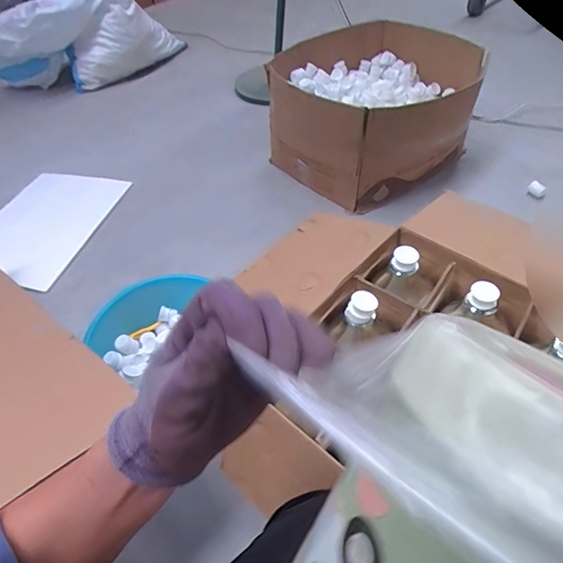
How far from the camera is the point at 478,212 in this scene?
0.83 m

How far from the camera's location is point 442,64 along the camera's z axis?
4.746 ft

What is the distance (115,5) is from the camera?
5.587ft

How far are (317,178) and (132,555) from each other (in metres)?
1.14

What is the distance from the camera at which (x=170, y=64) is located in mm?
2250

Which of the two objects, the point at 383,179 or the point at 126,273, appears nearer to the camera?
the point at 383,179

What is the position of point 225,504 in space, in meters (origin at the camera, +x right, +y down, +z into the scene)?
(-0.112, 0.441, 0.830)

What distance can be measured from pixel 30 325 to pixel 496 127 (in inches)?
65.54

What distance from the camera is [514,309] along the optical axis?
0.74 m

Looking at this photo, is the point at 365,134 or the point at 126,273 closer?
the point at 365,134

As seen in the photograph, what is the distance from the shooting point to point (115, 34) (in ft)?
6.08

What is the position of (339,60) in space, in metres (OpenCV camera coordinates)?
(0.213, -0.806, 1.530)

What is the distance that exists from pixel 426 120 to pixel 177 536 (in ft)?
3.97

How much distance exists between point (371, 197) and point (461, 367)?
120.9cm

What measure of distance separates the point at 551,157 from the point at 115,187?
5.144 feet

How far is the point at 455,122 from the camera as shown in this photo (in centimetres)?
126.9

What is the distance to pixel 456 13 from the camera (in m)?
2.25

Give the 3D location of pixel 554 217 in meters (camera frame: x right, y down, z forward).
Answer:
(0.868, -0.202, 1.335)

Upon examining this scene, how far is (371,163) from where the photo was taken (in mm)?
1243

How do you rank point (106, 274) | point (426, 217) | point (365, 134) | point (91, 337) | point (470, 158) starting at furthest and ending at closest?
point (470, 158) → point (106, 274) → point (365, 134) → point (91, 337) → point (426, 217)

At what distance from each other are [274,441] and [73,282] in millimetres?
915

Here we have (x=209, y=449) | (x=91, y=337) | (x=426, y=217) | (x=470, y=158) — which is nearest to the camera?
(x=209, y=449)
